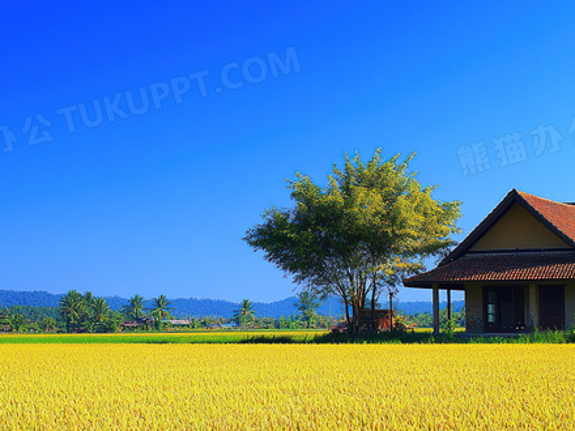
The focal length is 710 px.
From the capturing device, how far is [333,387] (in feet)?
23.4

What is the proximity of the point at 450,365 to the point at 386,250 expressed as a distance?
71.6 ft

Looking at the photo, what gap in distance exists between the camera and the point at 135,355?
1608 centimetres

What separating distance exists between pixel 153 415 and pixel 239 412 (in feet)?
2.07

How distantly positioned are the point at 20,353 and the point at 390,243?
1722 centimetres

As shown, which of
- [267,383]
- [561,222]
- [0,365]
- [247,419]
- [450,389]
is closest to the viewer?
[247,419]

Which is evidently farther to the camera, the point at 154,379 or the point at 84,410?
the point at 154,379

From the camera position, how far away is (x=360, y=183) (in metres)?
33.2

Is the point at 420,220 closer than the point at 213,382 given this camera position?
No

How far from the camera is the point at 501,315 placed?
30.2m

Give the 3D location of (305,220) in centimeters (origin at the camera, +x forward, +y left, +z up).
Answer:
(3202, -83, -21)

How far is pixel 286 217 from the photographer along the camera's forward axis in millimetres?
32628

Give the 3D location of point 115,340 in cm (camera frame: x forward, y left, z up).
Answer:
(3896, 913, -671)

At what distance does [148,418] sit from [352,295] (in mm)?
27621

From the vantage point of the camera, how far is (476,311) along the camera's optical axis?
29.7 m

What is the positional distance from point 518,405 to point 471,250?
25792 millimetres

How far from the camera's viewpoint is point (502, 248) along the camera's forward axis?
29643 mm

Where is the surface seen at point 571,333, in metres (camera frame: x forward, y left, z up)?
(22.39, -9.37, -3.91)

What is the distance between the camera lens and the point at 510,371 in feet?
28.8

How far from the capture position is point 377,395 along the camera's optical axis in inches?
248

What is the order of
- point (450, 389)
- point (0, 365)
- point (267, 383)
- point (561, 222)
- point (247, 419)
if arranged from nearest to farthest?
point (247, 419) < point (450, 389) < point (267, 383) < point (0, 365) < point (561, 222)

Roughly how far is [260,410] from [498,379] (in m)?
3.44

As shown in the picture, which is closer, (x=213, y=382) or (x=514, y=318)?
(x=213, y=382)
